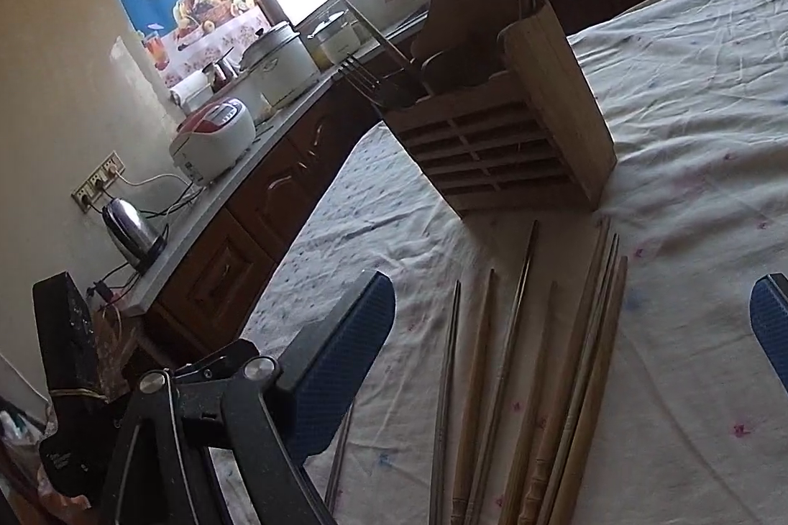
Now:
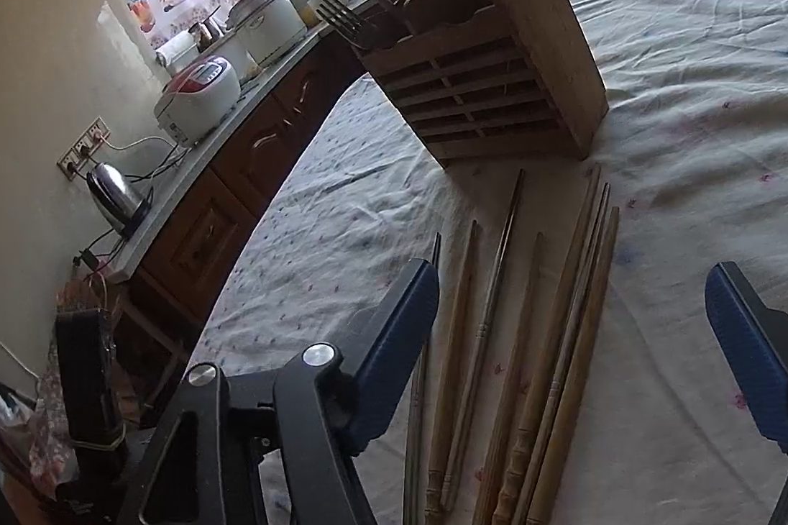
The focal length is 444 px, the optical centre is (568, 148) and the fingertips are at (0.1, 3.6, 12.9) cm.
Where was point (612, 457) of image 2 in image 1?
[622, 482]
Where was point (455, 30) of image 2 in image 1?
[471, 93]
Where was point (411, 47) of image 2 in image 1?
[429, 107]
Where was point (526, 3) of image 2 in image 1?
[537, 68]
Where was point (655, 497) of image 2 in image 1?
[662, 517]
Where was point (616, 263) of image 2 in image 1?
[625, 308]
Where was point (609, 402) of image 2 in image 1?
[619, 433]
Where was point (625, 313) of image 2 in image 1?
[634, 353]
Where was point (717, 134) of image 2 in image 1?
[718, 185]
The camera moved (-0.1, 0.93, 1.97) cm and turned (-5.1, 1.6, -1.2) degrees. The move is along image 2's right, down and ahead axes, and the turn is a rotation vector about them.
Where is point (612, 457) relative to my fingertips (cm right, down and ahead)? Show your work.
Same point in image 1: (622, 482)
Lens distortion: too large to triangulate
Estimated depth ~ 14.2 cm
Right of the camera ~ 1.7 cm
Down from the camera ~ 12.0 cm
Offset = (right, down, depth) - fingertips = (1.7, 12.0, 14.2) - (0.1, 3.6, 12.9) = (1.6, 8.4, 1.3) cm
If I closed now, would that point be between the fingertips? no
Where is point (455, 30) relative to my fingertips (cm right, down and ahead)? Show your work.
Same point in image 1: (471, 93)
Lens distortion: too large to triangulate
Estimated depth ~ 25.2 cm
Right of the camera ~ -6.7 cm
Down from the camera ~ -7.0 cm
Offset = (right, down, depth) - fingertips = (-6.7, -7.0, 25.2) - (0.1, 3.6, 12.9) = (-6.8, -10.6, 12.3) cm
If I closed now, would that point be between the fingertips? no
